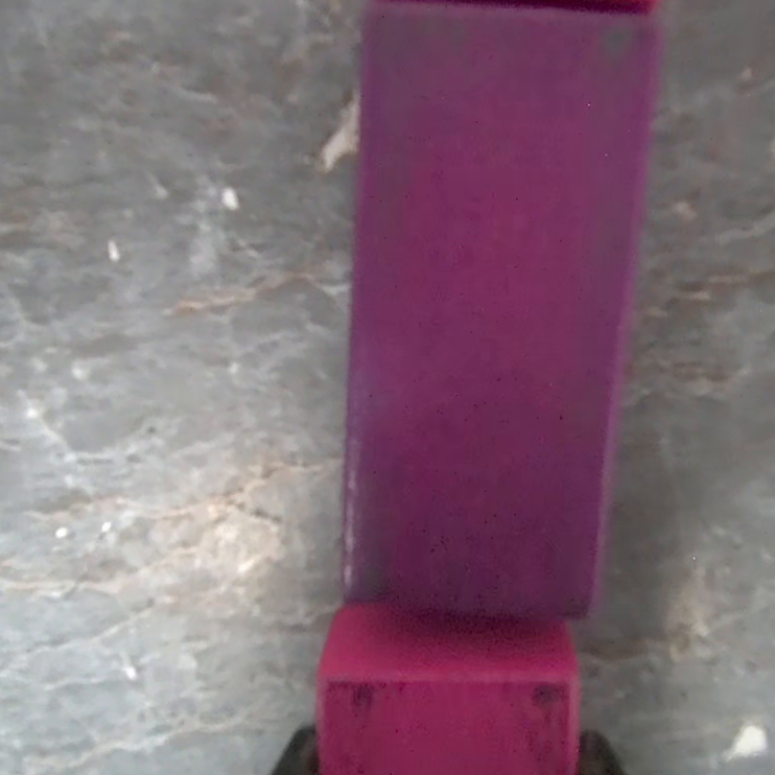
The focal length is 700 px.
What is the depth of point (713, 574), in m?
0.09
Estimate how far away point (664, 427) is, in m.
0.09
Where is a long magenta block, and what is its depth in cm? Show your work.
Position in the image: (445, 697)
Edge pixels: (320, 757), (577, 757)
Apparent span = 577 - 320 = 257 px
Real span ~ 2.9 cm
Depth = focal length * real span / apparent span = 700 * 2.9 / 257 = 7.9 cm
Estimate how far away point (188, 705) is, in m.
0.10
